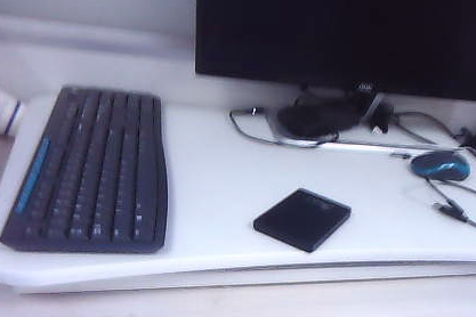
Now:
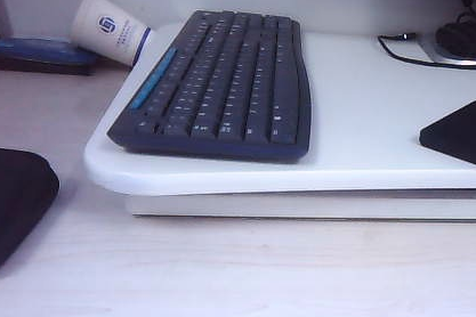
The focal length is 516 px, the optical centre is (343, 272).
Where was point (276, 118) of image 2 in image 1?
[138, 217]
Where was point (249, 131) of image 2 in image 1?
[116, 232]
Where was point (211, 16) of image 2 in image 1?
[79, 94]
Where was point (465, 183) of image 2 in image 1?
[284, 261]
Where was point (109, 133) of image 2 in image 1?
[0, 239]
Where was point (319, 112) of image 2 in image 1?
[175, 199]
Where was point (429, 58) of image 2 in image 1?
[272, 137]
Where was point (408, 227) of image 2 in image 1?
[246, 291]
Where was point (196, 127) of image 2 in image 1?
[73, 230]
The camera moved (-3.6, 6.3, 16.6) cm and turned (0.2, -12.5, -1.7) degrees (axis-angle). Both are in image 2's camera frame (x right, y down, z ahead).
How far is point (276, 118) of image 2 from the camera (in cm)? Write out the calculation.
Match in image 1: (138, 217)
Lens distortion: small
With the camera's turn undone = (138, 217) rotated by (-0.2, 12.5, 1.7) degrees = (261, 218)
Shift in y = 218 - 118 = 100 px
Pixels from centre = 218 - 272 = -54 px
Depth = (focal length * move down - pixels from centre * move ahead) / shift = (516 * 6.3 - (-54) * 16.6) / 100 = (3250.8 - (-896.4)) / 100 = 4147.2 / 100 = 41.5 cm
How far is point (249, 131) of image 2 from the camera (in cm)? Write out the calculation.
Match in image 1: (116, 232)
Lens distortion: small
With the camera's turn undone = (116, 232) rotated by (-0.2, 12.5, 1.7) degrees = (242, 232)
Shift in y = 232 - 131 = 101 px
Pixels from centre = 232 - 272 = -40 px
Depth = (focal length * move down - pixels from centre * move ahead) / shift = (516 * 6.3 - (-40) * 16.6) / 101 = (3250.8 - (-664)) / 101 = 3914.8 / 101 = 38.8 cm
